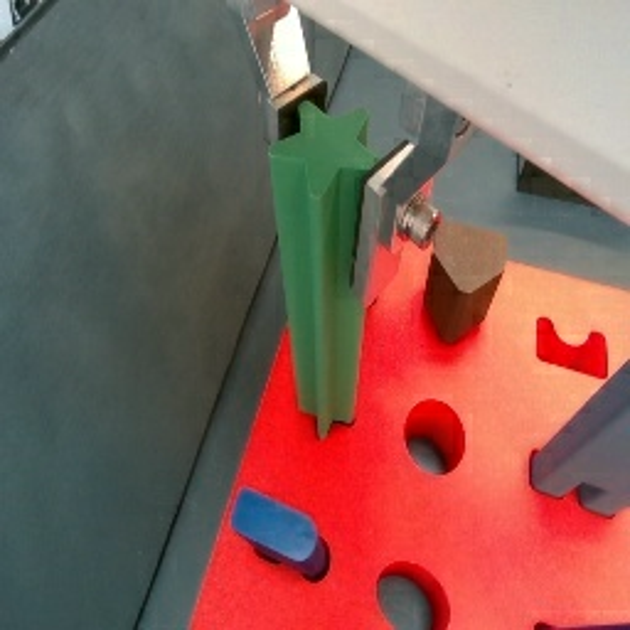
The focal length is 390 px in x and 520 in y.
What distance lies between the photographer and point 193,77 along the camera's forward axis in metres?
0.327

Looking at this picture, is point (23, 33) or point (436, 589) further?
point (23, 33)

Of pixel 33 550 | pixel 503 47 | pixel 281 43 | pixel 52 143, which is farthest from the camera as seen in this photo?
pixel 52 143

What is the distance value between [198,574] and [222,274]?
0.170m

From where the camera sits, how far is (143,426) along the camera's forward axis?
26.5cm

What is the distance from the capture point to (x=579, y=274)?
0.324 meters

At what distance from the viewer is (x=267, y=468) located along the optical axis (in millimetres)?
234

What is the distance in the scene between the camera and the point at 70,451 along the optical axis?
0.768ft

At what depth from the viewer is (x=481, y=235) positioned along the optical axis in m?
0.226

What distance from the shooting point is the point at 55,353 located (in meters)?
0.236

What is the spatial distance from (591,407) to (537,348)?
11.3 centimetres

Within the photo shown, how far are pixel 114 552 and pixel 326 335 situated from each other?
0.186m

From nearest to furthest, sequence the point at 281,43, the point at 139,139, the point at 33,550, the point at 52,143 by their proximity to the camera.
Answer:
the point at 281,43 → the point at 33,550 → the point at 52,143 → the point at 139,139

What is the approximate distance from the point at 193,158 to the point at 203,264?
6.7 cm

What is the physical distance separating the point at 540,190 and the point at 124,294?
36.7 cm

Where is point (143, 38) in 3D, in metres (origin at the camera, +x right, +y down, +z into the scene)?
(-0.130, -0.167, 0.303)

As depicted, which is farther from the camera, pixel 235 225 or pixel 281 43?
pixel 235 225

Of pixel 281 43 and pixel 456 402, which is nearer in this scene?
pixel 281 43

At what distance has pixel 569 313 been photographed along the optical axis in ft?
0.835

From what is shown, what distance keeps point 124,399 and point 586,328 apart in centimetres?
30.8

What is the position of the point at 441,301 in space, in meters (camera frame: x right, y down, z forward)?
(0.081, -0.007, 0.232)

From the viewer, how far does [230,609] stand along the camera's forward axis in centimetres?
20.5

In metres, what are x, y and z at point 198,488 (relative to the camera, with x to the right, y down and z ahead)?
(-0.080, 0.094, 0.282)
